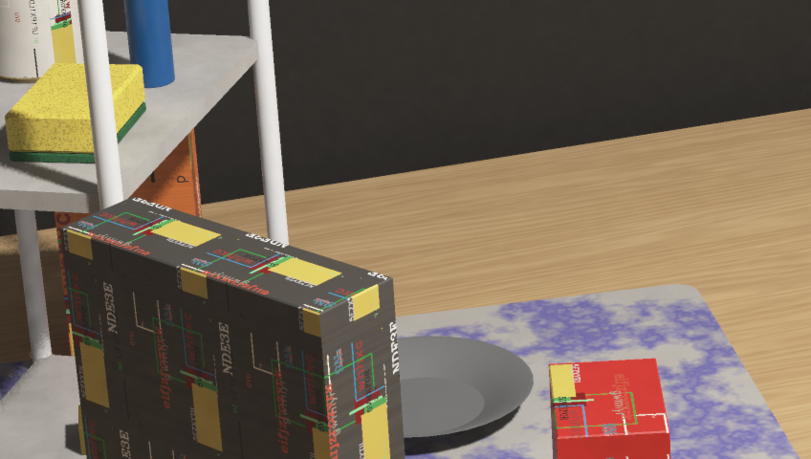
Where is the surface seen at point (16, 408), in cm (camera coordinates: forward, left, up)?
(202.0, 26.7, -12.3)

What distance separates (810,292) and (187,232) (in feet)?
2.359

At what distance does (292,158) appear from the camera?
7.966ft

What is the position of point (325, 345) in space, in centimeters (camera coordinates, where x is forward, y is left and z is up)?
(146.4, 4.0, -5.8)

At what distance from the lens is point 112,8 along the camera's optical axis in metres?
2.340

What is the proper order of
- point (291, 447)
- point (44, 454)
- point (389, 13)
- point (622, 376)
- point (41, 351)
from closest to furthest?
point (291, 447) < point (622, 376) < point (44, 454) < point (41, 351) < point (389, 13)

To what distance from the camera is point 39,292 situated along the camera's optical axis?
81.67 inches

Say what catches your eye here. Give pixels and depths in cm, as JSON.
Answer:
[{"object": "sponge", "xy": [66, 114], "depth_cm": 174.9}]

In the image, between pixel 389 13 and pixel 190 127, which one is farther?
pixel 389 13

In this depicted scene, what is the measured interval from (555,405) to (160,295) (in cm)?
23.7

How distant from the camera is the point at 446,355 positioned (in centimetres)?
205.5

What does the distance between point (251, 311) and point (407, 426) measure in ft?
1.645

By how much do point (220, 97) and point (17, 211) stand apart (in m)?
0.238

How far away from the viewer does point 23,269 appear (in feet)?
6.784

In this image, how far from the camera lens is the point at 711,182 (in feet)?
7.724

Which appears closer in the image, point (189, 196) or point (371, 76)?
point (189, 196)

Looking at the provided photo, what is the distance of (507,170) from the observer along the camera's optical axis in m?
2.404

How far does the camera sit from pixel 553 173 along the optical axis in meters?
2.392
